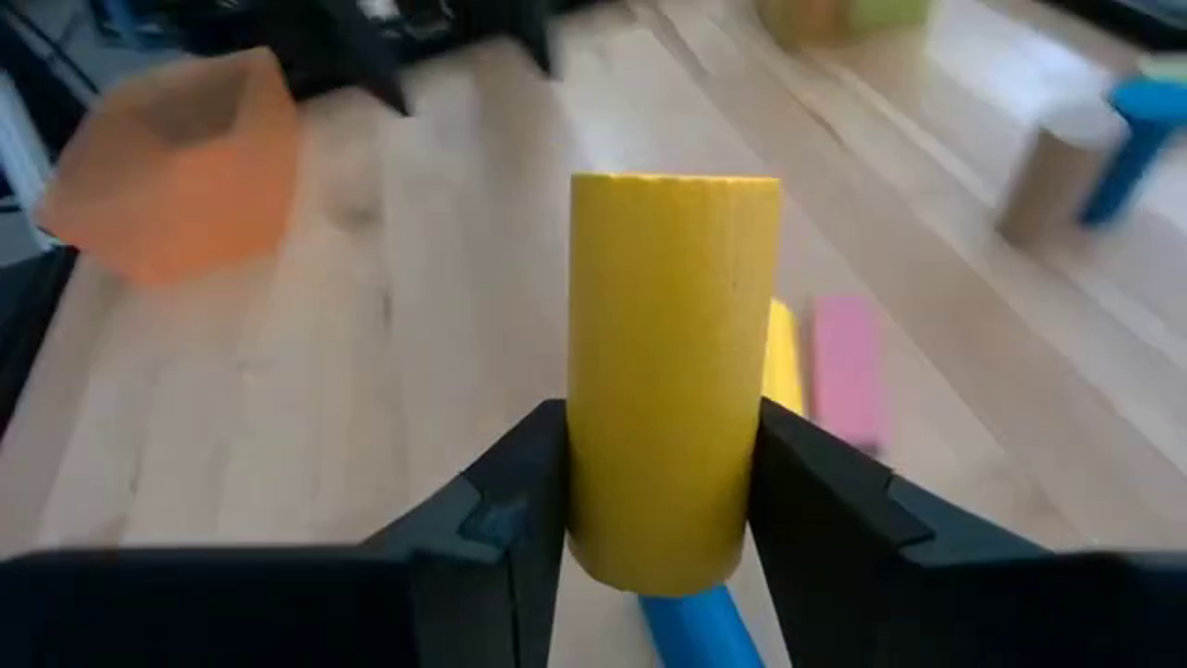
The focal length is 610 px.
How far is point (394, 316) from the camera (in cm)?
35.6
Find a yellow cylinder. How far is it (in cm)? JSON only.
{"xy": [672, 372], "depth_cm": 8.3}
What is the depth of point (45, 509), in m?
0.315
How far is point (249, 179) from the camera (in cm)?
38.7
